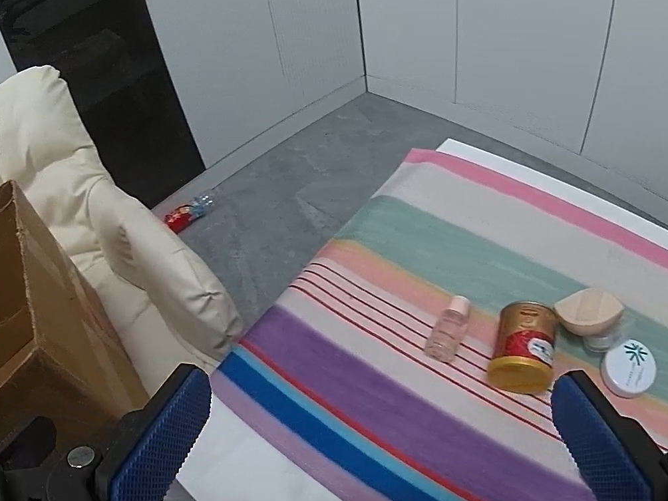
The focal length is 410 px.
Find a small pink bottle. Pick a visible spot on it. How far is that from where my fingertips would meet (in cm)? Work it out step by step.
Where the fingertips would meet: pixel (381, 365), depth ≈ 12.9 cm
Small pink bottle: pixel (448, 329), depth ≈ 36.4 cm
Ahead = object depth − fingertip depth = 36.4 − 12.9 = 23.5 cm
Right of the fingertips ≈ 6.3 cm
Down from the fingertips ≈ 3.3 cm
Total distance = √(ahead² + right² + down²) = √(23.5² + 6.3² + 3.3²) = 24.6 cm
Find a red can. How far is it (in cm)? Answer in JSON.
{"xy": [525, 346], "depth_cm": 30.3}
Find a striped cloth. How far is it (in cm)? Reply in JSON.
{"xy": [444, 432], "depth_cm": 31.6}
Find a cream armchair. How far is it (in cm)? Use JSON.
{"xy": [64, 179], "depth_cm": 47.2}
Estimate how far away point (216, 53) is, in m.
1.036
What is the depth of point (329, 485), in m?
0.292
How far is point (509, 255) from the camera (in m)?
0.431
